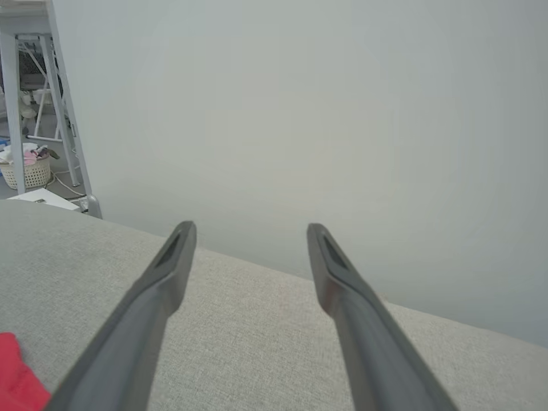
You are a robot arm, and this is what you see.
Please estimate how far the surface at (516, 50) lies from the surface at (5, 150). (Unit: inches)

79.8

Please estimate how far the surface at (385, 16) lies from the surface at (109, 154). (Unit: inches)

27.0

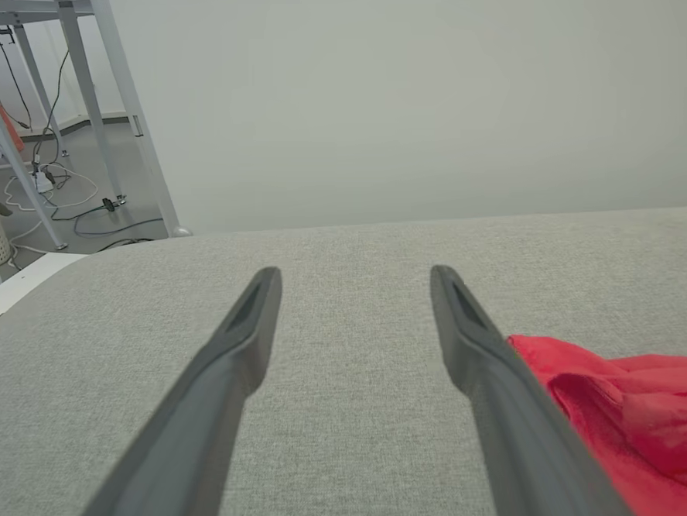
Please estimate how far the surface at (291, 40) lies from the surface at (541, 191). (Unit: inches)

18.6

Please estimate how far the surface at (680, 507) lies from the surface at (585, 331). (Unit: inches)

5.0

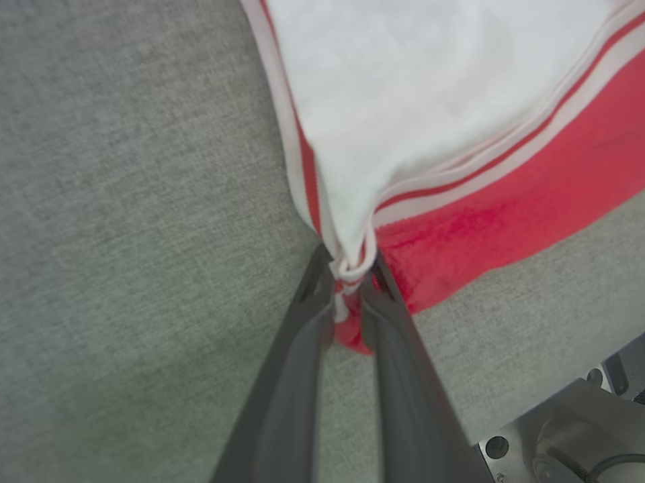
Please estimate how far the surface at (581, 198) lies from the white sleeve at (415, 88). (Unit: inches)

2.9

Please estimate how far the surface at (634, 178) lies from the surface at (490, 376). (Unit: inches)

3.6

